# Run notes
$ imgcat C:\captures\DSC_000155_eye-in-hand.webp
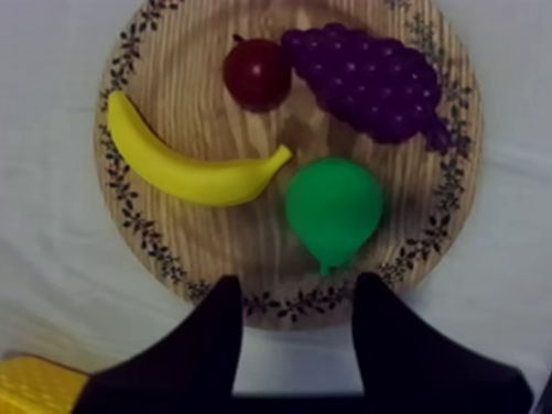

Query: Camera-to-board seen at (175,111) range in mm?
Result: approximately 355 millimeters
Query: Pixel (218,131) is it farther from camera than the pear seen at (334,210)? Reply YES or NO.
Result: YES
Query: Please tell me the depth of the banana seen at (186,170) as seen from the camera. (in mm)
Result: approximately 325 millimeters
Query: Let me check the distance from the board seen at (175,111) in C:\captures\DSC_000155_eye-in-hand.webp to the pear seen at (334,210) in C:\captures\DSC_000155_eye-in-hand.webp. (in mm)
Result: approximately 164 millimeters
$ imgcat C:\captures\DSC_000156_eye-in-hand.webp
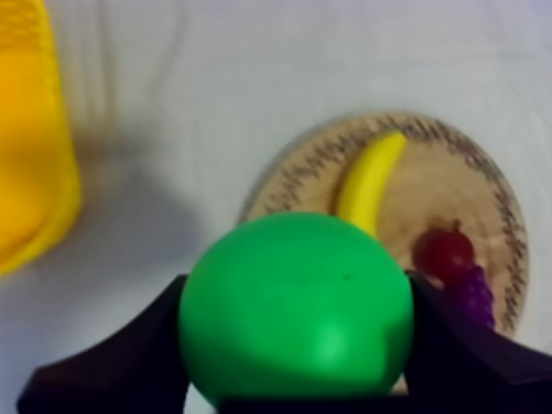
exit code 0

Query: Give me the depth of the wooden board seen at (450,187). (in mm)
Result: approximately 423 millimeters
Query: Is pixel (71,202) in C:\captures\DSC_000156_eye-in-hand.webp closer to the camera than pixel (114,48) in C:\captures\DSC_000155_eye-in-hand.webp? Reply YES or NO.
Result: YES
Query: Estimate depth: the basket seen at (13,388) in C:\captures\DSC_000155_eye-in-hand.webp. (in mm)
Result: approximately 346 millimeters
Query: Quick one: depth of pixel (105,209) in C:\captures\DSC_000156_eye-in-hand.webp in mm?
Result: approximately 381 millimeters
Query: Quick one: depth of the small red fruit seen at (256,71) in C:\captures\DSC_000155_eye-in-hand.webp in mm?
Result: approximately 296 millimeters
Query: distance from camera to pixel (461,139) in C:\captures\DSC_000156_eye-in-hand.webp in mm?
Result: approximately 423 millimeters
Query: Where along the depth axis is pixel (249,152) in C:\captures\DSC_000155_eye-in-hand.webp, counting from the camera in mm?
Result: approximately 350 millimeters
